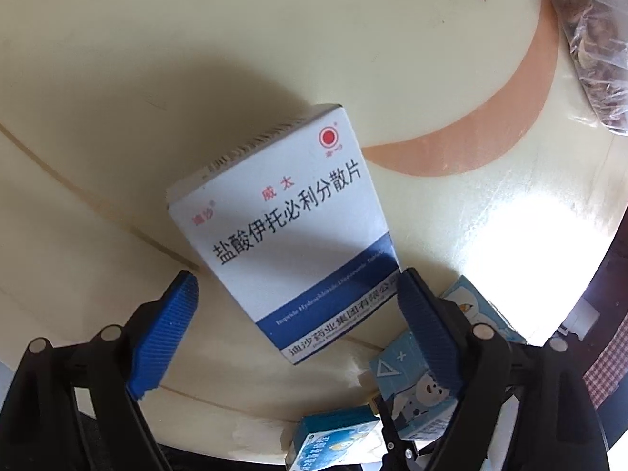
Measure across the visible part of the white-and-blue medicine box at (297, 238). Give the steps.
True size ≈ 6.1 cm
Endpoints: (221, 282), (376, 193)
Size in pixels = √((376 − 221)² + (282 − 193)²) = 179 px
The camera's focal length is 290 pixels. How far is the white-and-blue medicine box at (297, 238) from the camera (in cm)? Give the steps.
Distance from the camera = focal length × true size ÷ size in pixels = 290 × 6.1 ÷ 179 = 9.9 cm
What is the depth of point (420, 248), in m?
0.140
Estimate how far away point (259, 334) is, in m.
0.138
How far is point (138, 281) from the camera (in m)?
0.114
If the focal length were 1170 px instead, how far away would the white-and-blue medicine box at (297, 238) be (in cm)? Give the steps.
Distance from the camera = focal length × true size ÷ size in pixels = 1170 × 6.1 ÷ 179 = 39.9 cm
